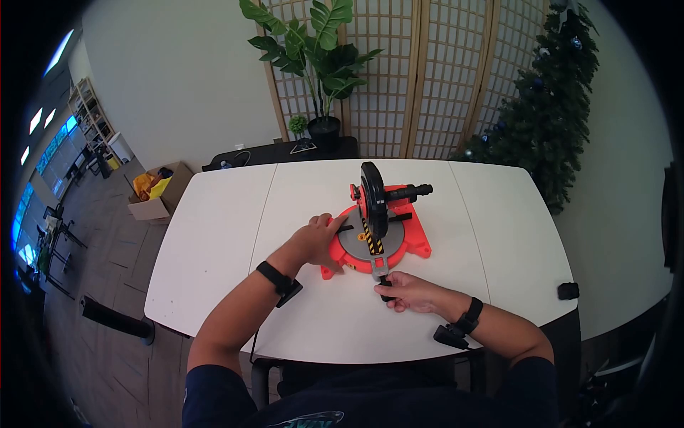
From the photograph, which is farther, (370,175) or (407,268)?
(407,268)

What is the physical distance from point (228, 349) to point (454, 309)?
1.225 ft

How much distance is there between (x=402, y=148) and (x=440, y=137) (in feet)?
0.893

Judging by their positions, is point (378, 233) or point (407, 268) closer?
point (378, 233)

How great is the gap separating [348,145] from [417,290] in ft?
3.516

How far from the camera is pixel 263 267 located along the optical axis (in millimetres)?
362

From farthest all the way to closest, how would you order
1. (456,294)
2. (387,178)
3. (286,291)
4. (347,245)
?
(387,178) > (347,245) > (286,291) > (456,294)

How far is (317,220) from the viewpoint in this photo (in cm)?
48.7

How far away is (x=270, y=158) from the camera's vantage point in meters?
1.169

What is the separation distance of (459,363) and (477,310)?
394 mm

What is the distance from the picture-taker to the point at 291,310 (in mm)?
454

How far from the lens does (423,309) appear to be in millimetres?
370

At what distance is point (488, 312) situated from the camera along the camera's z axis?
29.8 centimetres

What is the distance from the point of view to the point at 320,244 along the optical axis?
424mm

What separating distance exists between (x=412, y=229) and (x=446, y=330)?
246 millimetres

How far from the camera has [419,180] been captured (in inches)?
26.48

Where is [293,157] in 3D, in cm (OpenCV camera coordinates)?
(-30.0, -33.9, 118.6)

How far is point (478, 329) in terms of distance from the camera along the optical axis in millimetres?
293

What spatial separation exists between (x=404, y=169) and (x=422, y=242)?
307mm

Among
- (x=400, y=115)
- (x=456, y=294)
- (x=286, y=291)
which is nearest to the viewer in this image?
(x=456, y=294)

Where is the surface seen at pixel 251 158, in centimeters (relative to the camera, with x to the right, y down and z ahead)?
(-58.0, -35.8, 120.4)

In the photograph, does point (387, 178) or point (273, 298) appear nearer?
point (273, 298)

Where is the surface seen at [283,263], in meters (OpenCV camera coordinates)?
(-0.109, 0.079, 0.359)
